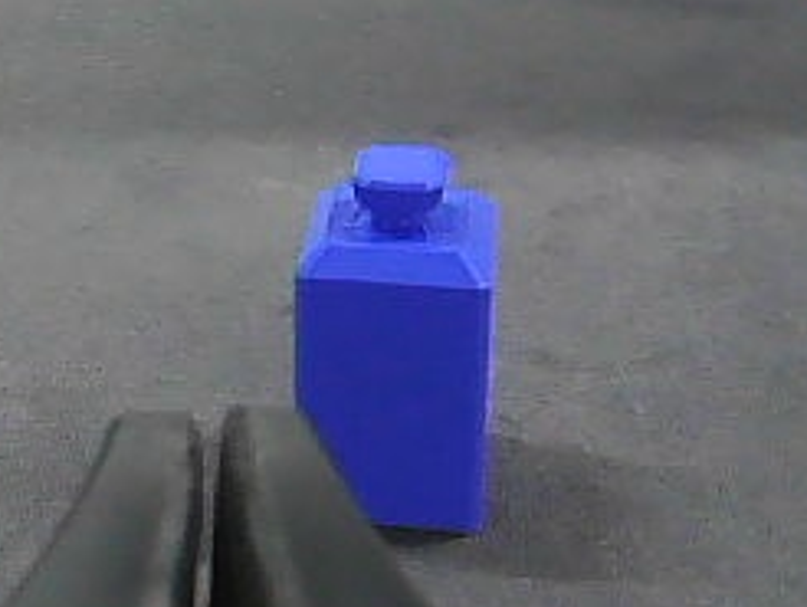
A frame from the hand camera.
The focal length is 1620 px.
The block: how long in m? Answer: Estimated 0.094 meters.
What's the minimum gripper opening that fits around the block in m? Answer: Somewhere near 0.046 meters.
What distance is the block from the camera at in m? Answer: 0.381 meters, roughly.
